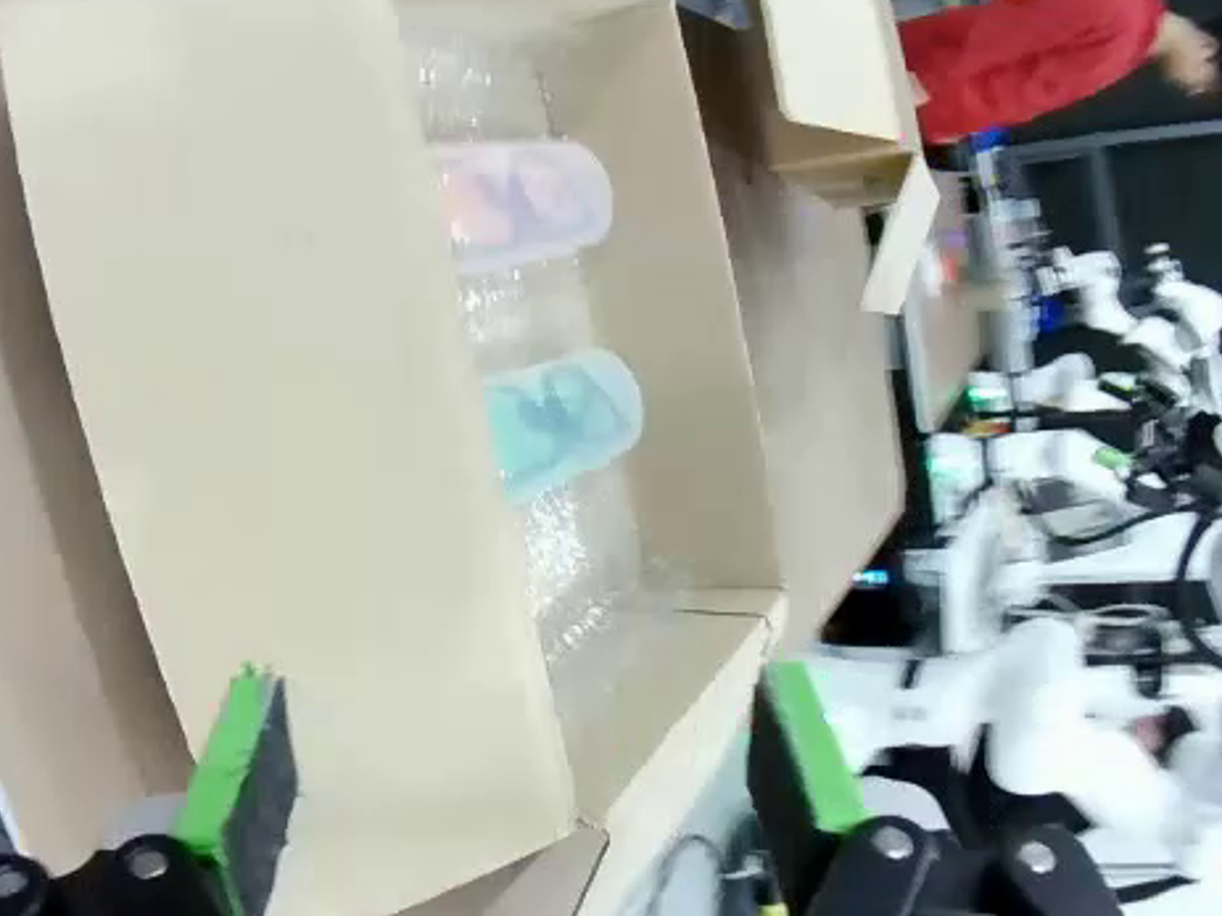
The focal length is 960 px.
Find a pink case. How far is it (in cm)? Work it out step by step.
Pixel: (526, 207)
Edges: (516, 140), (539, 259)
Apparent size = √((539 − 516)² + (259 − 140)²) = 121 px
Actual size ≈ 6.2 cm
Distance from the camera = focal length × actual size / apparent size = 960 × 6.2 / 121 = 49.2 cm
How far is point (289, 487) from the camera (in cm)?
29.4
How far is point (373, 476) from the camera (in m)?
0.306
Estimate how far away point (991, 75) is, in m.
1.955
